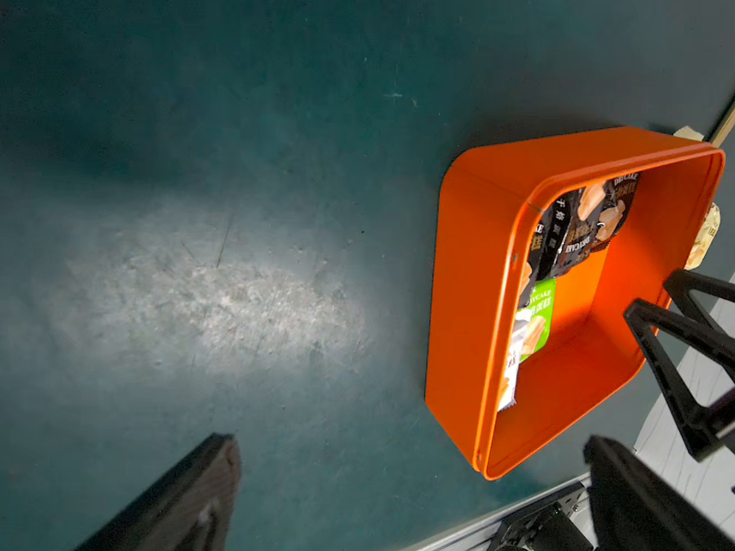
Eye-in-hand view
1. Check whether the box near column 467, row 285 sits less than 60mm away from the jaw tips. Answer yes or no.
No
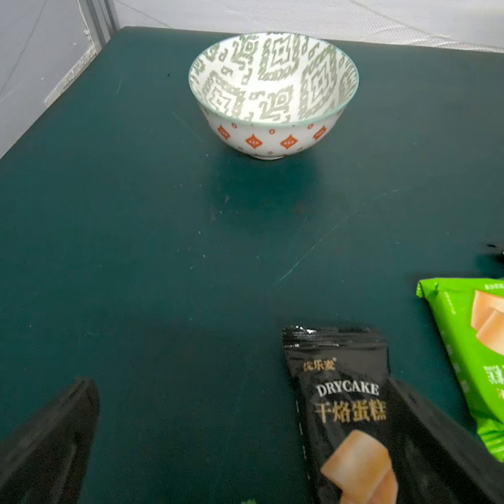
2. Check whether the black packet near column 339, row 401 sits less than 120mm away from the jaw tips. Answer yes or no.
Yes
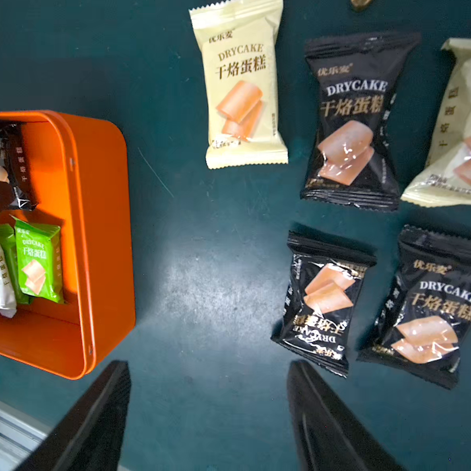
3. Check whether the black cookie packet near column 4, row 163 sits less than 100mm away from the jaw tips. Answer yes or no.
No
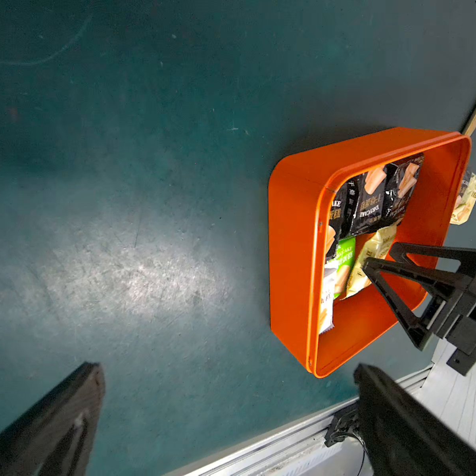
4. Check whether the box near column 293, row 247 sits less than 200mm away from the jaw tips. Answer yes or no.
Yes
